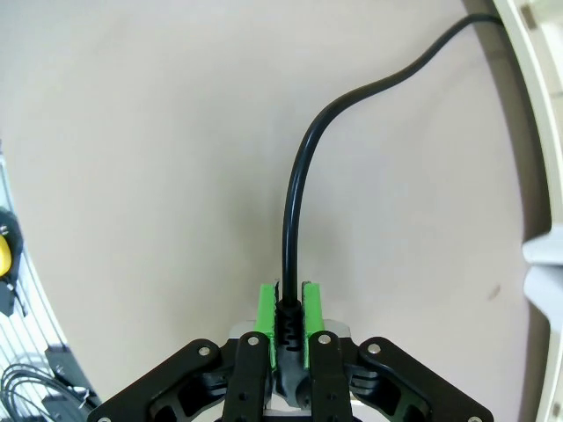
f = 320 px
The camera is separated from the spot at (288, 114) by 20 centimetres.
